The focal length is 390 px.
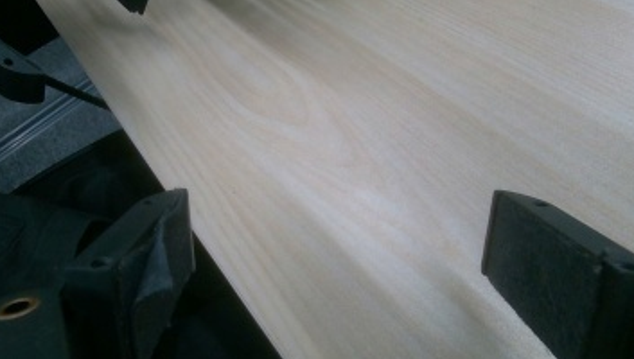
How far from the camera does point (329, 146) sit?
15.7 cm

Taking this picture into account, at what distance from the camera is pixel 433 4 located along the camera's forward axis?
187mm

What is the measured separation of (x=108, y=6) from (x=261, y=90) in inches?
5.39

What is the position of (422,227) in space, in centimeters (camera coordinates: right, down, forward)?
(3.6, 1.6, 13.4)

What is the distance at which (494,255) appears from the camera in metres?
0.094

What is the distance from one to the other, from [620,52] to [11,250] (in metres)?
0.355

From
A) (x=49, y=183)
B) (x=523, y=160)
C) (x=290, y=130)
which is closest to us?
(x=523, y=160)

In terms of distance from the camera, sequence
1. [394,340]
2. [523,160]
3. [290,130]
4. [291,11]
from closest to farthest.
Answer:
[394,340], [523,160], [290,130], [291,11]

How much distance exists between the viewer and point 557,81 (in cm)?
15.4

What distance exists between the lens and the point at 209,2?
22.0 centimetres

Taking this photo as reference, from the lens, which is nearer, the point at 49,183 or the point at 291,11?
the point at 291,11

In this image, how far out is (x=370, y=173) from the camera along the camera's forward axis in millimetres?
148

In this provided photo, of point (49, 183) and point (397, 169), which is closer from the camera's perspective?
point (397, 169)

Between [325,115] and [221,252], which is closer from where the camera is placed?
[221,252]

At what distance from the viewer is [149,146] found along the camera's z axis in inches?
6.89

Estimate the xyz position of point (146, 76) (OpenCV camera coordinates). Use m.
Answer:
(-0.089, -0.054, 0.199)

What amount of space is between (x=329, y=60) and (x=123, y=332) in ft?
0.486

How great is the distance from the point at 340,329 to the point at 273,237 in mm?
40

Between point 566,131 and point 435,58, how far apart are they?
0.193 ft

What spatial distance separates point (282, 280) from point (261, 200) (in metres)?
0.034

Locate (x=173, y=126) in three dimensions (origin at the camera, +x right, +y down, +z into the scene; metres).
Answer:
(-0.067, -0.025, 0.178)

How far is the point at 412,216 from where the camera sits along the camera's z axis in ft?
0.447

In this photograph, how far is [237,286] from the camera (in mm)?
135
